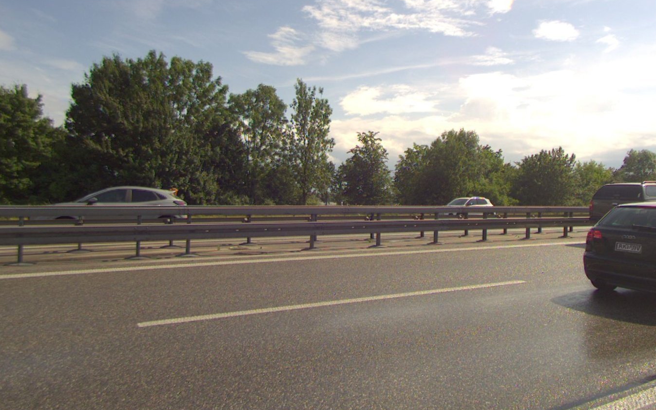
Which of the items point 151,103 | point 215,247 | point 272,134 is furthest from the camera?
point 272,134

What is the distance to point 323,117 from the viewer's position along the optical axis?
40.7 metres

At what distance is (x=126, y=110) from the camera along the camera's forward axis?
31.7 m

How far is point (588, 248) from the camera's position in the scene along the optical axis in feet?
22.0

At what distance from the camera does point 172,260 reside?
30.5 ft

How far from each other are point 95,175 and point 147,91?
9291 millimetres

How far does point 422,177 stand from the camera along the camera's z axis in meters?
47.5

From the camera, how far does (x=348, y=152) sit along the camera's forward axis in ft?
184

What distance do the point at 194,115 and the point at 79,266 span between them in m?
28.7

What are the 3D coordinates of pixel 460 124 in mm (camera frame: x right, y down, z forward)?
(15056, -8767, 53549)

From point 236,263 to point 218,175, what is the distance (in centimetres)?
3032

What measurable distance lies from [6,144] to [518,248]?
2990 centimetres

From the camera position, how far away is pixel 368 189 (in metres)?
54.2

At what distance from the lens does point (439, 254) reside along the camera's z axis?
10547 millimetres

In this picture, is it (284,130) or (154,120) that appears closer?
(154,120)

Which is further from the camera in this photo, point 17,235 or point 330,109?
point 330,109

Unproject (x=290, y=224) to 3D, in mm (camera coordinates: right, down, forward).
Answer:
(-888, 447, 11399)

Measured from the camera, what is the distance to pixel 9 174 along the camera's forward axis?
1189 inches

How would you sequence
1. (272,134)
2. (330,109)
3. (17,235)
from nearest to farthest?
(17,235)
(330,109)
(272,134)

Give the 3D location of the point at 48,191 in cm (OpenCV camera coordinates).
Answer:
(-1773, -80, 3110)

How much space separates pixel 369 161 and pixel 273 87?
16.6m

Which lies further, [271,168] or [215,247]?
[271,168]

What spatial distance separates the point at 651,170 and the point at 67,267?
78380 millimetres
